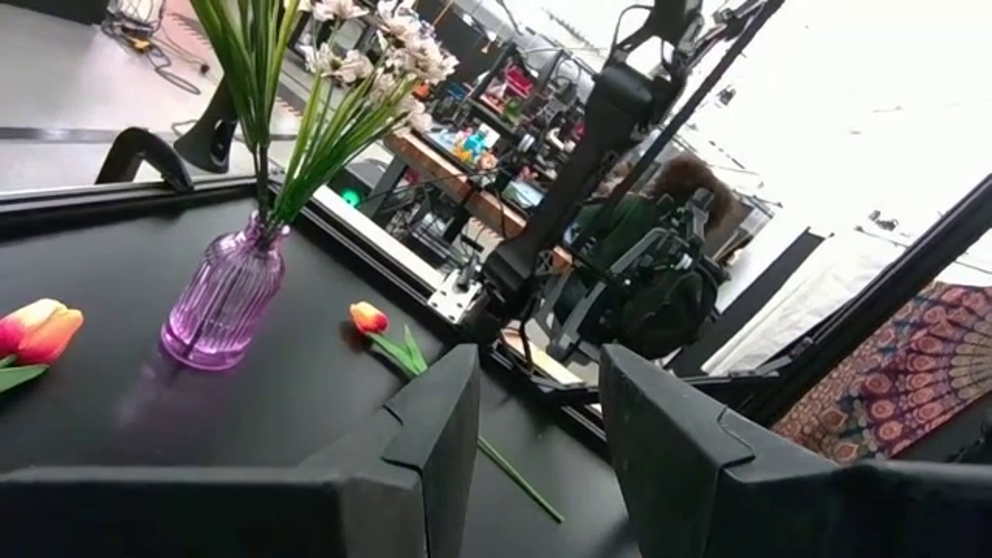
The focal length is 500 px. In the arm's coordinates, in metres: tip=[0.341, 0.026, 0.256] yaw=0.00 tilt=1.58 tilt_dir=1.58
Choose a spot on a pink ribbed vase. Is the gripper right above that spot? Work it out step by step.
Pink ribbed vase: pixel (222, 304)
Spot straight below the gripper: below the picture
Gap right in the picture ≈ -0.130 m
Gap up in the picture ≈ 0.251 m
Picture right, in the arm's axes = (cos(yaw), sin(yaw)) = (cos(0.00), sin(0.00)) = (1.000, 0.000)
Picture up, in the arm's axes = (-sin(yaw), cos(yaw)) = (0.000, 1.000)
Move = gap right × picture right + gap up × picture up = -0.130 × (1.000, 0.000) + 0.251 × (0.000, 1.000) = (-0.130, 0.251) m
Goal = tip + move = (0.341, 0.026) + (-0.130, 0.251) = (0.211, 0.277) m
Length of the move = √((-0.130)² + 0.251²) = 0.283 m
Lined up (within 0.02 m)? 0.283 ≥ 0.02, so no
